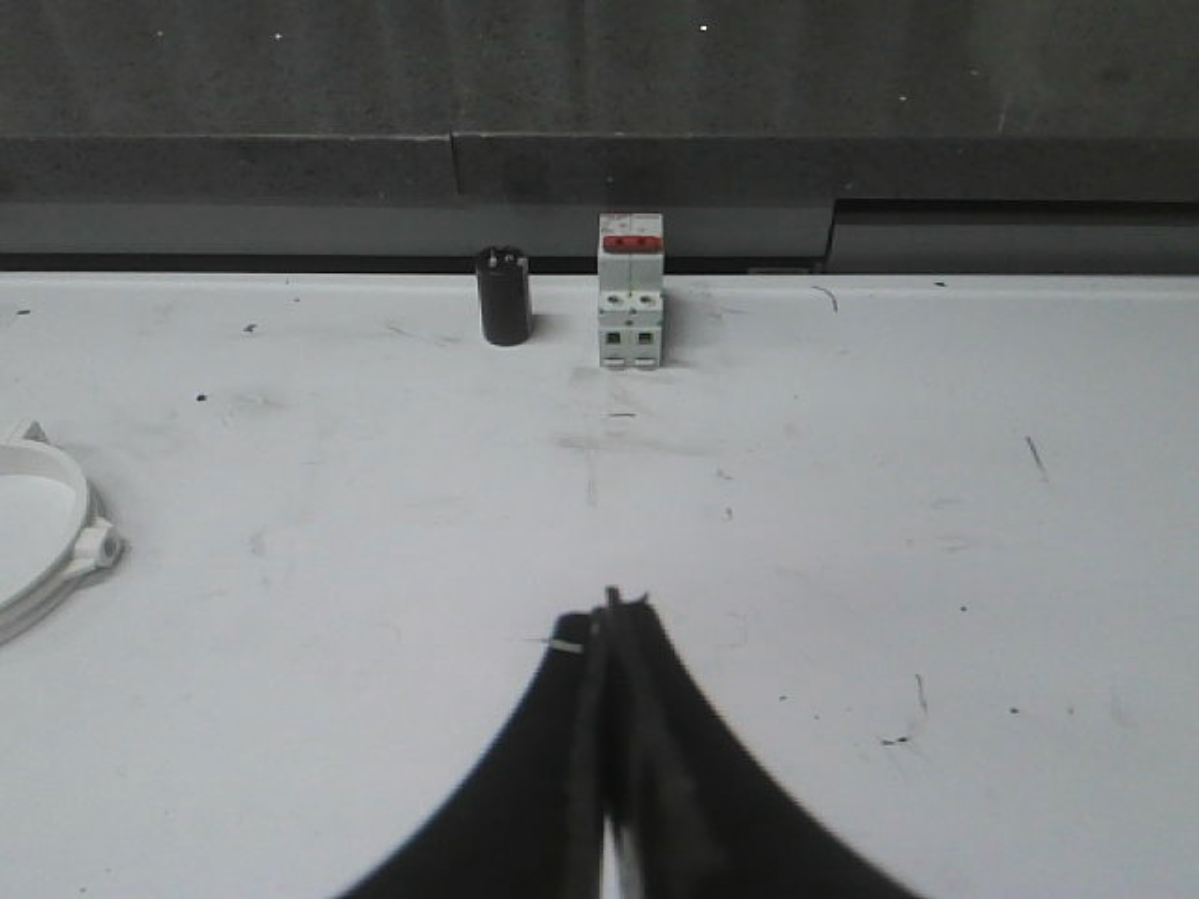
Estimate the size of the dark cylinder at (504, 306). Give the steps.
True span ~ 5.8 cm
Edges: (500, 247), (507, 346)
Span in pixels = sqrt((507 - 500)**2 + (346 - 247)**2) = 99 px
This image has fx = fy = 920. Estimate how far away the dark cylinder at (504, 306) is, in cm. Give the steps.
Depth = focal length * true span / span in pixels = 920 * 5.8 / 99 = 53.9 cm
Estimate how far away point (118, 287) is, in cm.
58.6
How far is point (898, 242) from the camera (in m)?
0.572
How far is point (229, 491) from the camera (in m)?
0.458
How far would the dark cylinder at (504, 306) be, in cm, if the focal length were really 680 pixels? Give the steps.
Depth = focal length * true span / span in pixels = 680 * 5.8 / 99 = 39.8 cm
